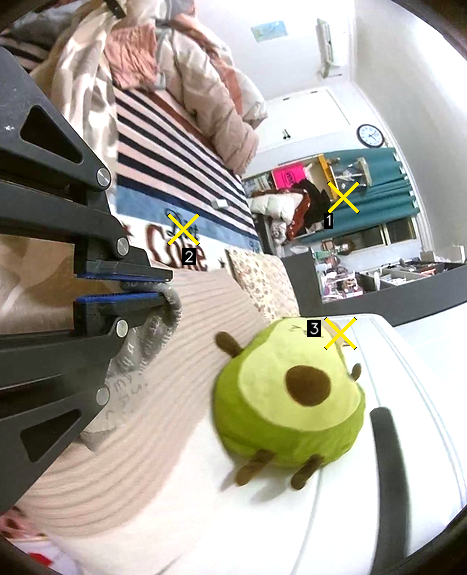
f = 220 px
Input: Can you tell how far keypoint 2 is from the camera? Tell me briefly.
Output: 56.3 cm.
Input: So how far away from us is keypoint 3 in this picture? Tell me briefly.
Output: The camera is 78.4 cm from keypoint 3.
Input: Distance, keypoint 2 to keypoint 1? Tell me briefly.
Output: 264.2 cm
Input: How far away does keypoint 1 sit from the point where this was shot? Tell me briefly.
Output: 238.4 cm.
